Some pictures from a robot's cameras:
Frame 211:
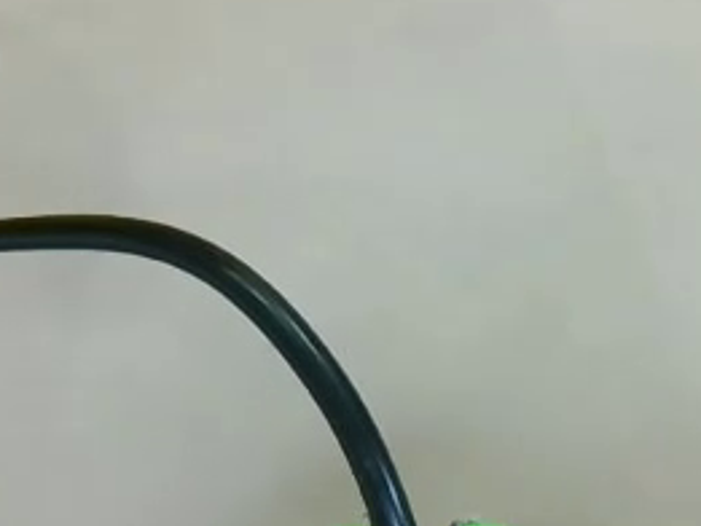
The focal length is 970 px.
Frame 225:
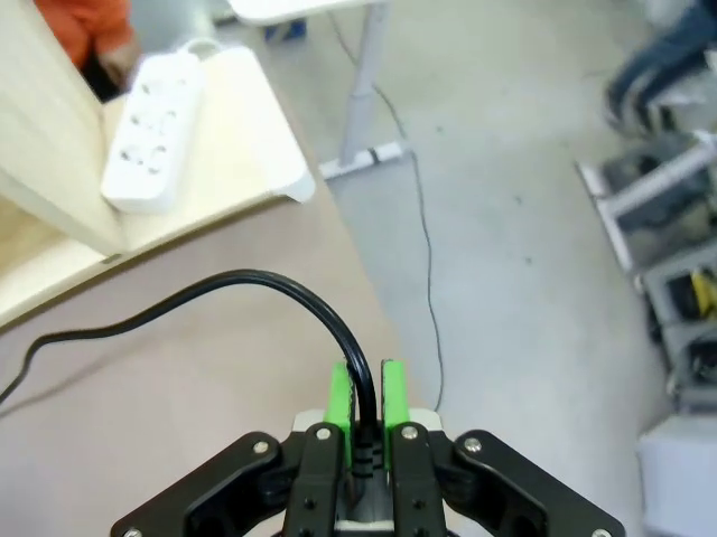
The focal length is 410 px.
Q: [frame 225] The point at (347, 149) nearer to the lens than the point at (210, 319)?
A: Nope
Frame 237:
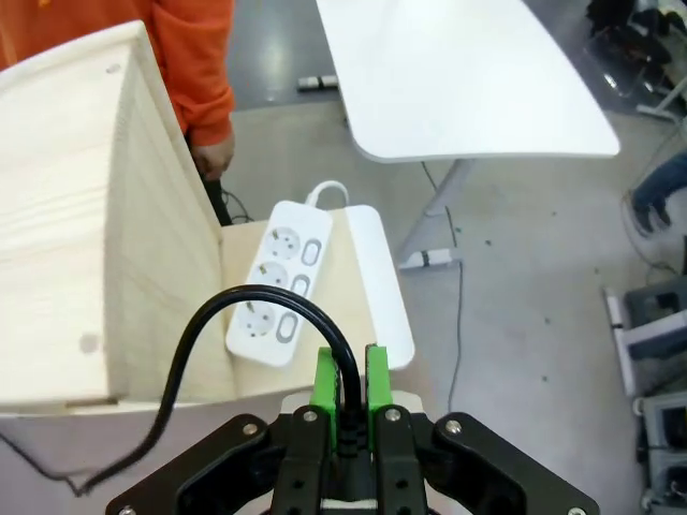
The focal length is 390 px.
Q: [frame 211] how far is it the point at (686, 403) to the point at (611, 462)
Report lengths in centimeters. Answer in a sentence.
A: Between the point at (686, 403) and the point at (611, 462), the distance is 3.3 centimeters.
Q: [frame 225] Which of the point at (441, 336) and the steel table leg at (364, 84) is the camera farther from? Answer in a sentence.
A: Out of the point at (441, 336) and the steel table leg at (364, 84), the one further from the camera is the point at (441, 336).
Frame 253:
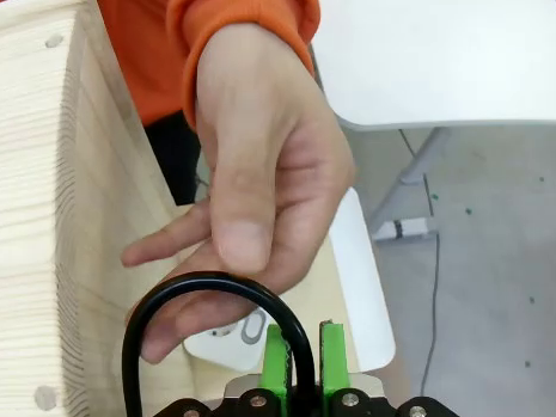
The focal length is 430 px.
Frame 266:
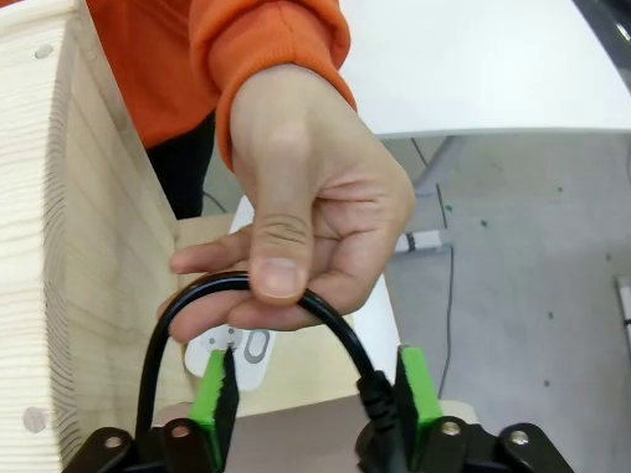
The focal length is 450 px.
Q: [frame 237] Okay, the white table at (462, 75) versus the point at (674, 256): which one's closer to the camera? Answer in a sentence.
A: Comparing how far the white table at (462, 75) and the point at (674, 256) are from the camera, the nearer is the white table at (462, 75).
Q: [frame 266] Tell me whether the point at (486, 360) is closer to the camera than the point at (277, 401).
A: Nope
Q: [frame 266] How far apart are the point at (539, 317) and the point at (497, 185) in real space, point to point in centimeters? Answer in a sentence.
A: The distance from the point at (539, 317) to the point at (497, 185) is 52.7 centimeters.
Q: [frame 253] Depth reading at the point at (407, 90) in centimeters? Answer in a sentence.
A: The camera sees the point at (407, 90) at a depth of 60.9 centimeters.
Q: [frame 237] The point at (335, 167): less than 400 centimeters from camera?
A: Yep
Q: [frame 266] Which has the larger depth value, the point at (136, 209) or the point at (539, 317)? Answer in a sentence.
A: Measured from the camera, the farther of the point at (136, 209) and the point at (539, 317) is the point at (539, 317).
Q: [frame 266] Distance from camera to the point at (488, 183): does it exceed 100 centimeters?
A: Yep
